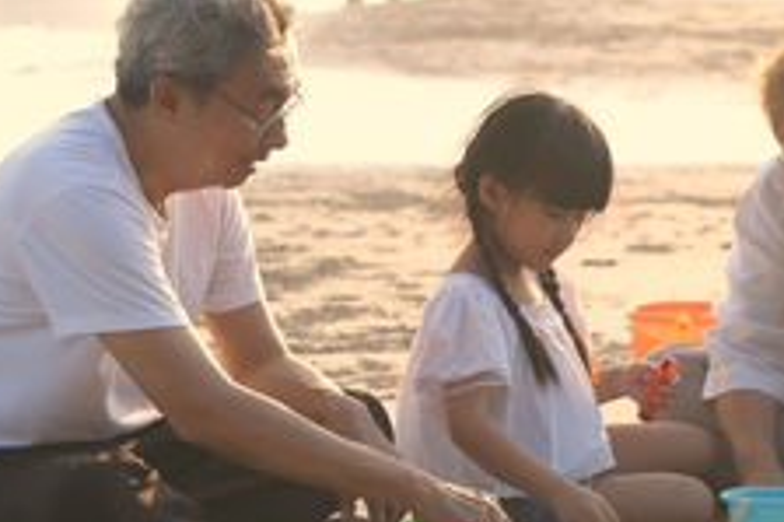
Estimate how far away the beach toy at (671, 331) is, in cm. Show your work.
Edge pixels: (628, 334), (716, 318)
Real size ≈ 23.4 cm
Size in pixels = √((716 - 628)² + (334 - 318)²) = 89 px
Focal length ≈ 1920 px
Depth = focal length · real size / size in pixels = 1920 · 23.4 / 89 = 504.8 cm
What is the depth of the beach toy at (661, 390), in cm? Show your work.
Edge pixels: (669, 354), (649, 420)
Real size ≈ 14.6 cm
Size in pixels = √((669 - 649)² + (420 - 354)²) = 69 px
Depth = focal length · real size / size in pixels = 1920 · 14.6 / 69 = 406.3 cm
